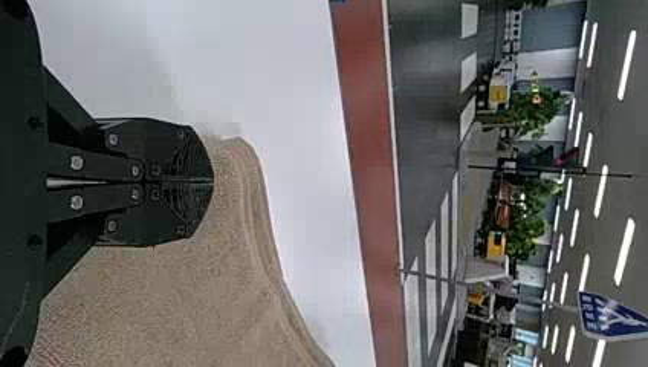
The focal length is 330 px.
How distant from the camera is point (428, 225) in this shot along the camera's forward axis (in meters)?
4.626

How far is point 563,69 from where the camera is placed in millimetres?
12244

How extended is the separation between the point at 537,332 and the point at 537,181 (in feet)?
17.322

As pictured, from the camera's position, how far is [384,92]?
2808 millimetres

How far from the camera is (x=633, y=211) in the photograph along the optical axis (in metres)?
5.285

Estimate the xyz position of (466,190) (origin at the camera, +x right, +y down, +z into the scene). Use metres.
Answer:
(3.129, 0.180, 7.239)

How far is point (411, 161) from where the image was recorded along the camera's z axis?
3709 millimetres

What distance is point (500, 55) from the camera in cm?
1195.9

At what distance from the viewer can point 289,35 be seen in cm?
34.5

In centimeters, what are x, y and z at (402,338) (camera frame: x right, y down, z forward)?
(94.2, 187.8, 395.0)

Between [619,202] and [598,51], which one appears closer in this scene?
[619,202]

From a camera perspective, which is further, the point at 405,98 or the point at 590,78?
the point at 590,78

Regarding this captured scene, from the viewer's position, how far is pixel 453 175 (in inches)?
237.47

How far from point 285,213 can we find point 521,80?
603.92 inches

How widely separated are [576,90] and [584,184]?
438.2 cm

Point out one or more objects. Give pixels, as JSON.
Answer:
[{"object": "towel", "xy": [168, 306]}]

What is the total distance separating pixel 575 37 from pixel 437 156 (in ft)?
36.747
